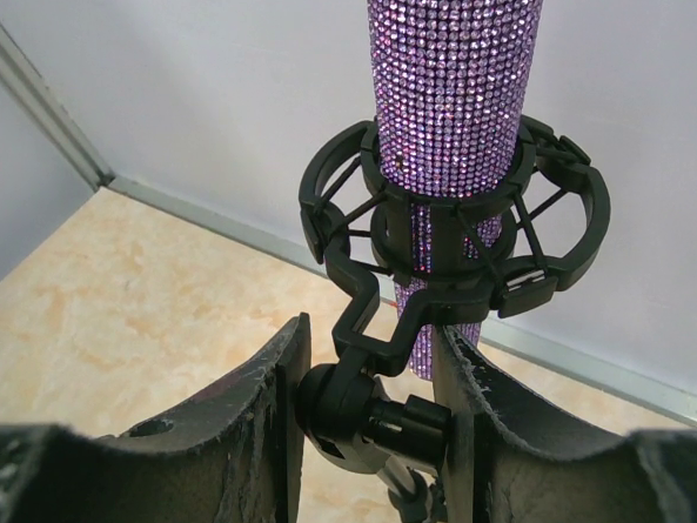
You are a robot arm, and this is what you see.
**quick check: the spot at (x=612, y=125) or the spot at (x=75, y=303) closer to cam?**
spot at (x=612, y=125)

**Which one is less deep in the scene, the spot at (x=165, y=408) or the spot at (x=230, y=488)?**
spot at (x=230, y=488)

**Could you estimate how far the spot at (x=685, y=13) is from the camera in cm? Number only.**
20.9

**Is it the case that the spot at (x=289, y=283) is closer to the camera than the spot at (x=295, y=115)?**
no

